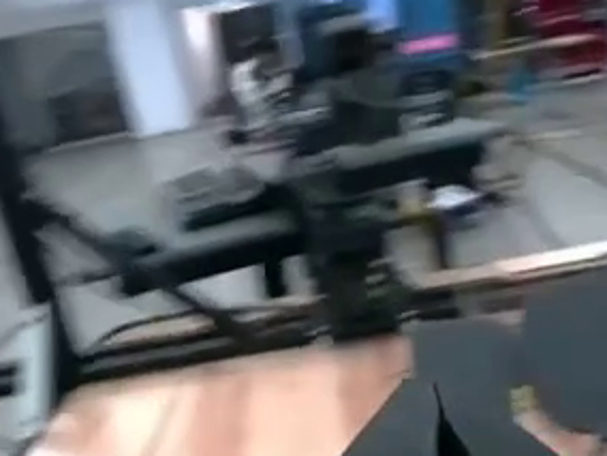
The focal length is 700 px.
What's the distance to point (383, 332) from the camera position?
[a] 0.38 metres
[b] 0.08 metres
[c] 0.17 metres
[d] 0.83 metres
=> [d] 0.83 metres
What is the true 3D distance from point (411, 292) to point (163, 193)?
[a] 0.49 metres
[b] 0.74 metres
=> [b] 0.74 metres
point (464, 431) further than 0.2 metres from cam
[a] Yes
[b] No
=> [b] No
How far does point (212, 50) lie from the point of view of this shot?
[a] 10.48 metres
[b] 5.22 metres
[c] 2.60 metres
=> [b] 5.22 metres
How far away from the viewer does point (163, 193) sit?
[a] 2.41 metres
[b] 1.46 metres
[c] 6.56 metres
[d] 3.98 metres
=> [b] 1.46 metres
